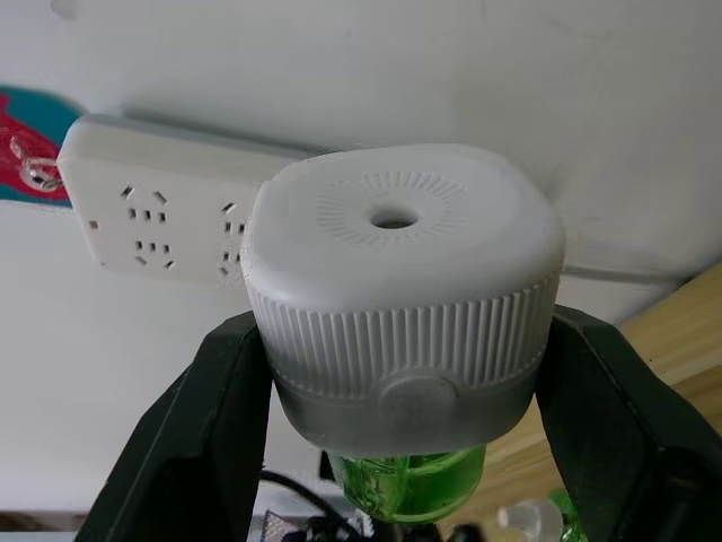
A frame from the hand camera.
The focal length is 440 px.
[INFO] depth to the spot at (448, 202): 8.4 cm
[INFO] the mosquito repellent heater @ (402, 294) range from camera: 6.7 cm
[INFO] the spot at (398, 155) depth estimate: 10.2 cm
